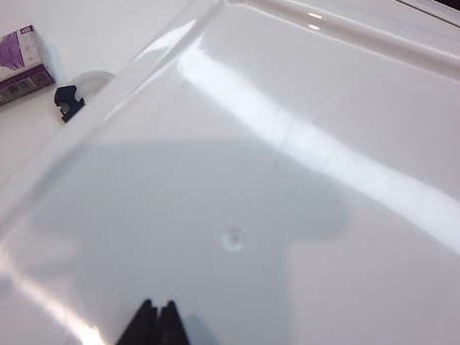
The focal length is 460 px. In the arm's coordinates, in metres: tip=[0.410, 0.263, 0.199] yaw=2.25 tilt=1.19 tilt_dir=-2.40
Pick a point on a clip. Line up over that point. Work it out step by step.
Clip: at (68, 99)
Where the gripper would land: below the image
Offset right in the image ≈ -0.122 m
Offset up in the image ≈ 0.200 m
Image right, in the arm's axes = (cos(yaw), sin(yaw)) = (cos(2.25), sin(2.25)) = (-0.628, 0.778)
Image up, in the arm's axes = (-sin(yaw), cos(yaw)) = (-0.778, -0.628)
Move = offset right · image right + offset up · image up = -0.122 · (-0.628, 0.778) + 0.200 · (-0.778, -0.628) = (-0.079, -0.221) m
Target = tip + move = (0.410, 0.263) + (-0.079, -0.221) = (0.331, 0.042) m
Distance to move = √((-0.079)² + (-0.221)²) = 0.235 m
Lined up before moving (within 0.02 m)? 0.235 ≥ 0.02, so no
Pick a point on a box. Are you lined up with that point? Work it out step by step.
Box: at (2, 71)
Where the gripper would land: below the image
Offset right in the image ≈ -0.178 m
Offset up in the image ≈ 0.227 m
Image right, in the arm's axes = (cos(yaw), sin(yaw)) = (cos(2.25), sin(2.25)) = (-0.628, 0.778)
Image up, in the arm's axes = (-sin(yaw), cos(yaw)) = (-0.778, -0.628)
Move = offset right · image right + offset up · image up = -0.178 · (-0.628, 0.778) + 0.227 · (-0.778, -0.628) = (-0.065, -0.281) m
Target = tip + move = (0.410, 0.263) + (-0.065, -0.281) = (0.345, -0.018) m
Distance to move = √((-0.065)² + (-0.281)²) = 0.288 m
Lined up (within 0.02 m)? 0.288 ≥ 0.02, so no
